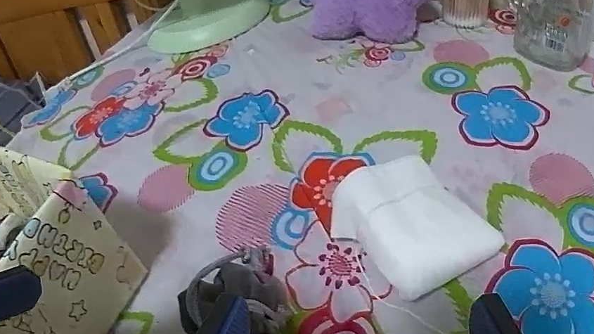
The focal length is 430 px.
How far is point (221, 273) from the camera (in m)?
0.23
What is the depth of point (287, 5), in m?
0.55
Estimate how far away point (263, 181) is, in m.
0.32
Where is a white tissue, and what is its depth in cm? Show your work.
Pixel: (414, 229)
Endpoints: (350, 172), (459, 275)
Span in the image = sqrt((459 - 350)^2 + (275 - 172)^2) = 150 px
Actual span ≈ 9.1 cm
Depth = focal length * actual span / span in the image = 430 * 9.1 / 150 = 26.1 cm
